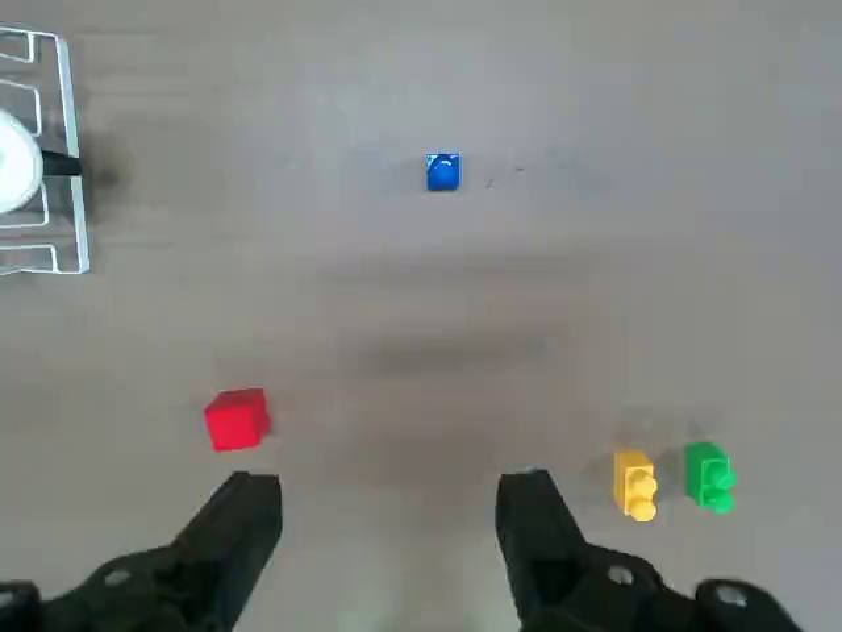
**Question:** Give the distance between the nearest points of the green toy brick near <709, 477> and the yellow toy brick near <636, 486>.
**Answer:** 5.1 centimeters

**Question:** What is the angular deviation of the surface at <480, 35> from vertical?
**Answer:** 90 deg

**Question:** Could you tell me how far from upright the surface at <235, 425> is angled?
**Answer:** 88 deg

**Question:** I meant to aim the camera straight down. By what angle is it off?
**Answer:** 14 deg

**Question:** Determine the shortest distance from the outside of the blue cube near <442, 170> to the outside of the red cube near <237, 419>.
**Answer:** 28.1 centimeters

